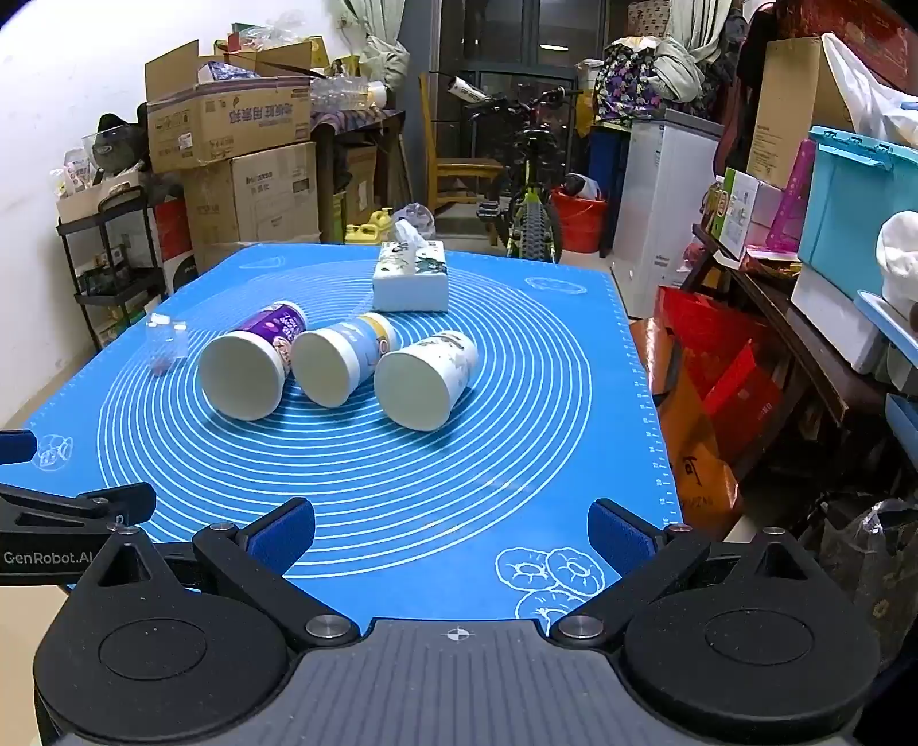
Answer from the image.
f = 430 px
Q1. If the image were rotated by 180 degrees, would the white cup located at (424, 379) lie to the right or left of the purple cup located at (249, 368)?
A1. left

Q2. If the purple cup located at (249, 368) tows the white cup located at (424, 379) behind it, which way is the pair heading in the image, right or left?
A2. left

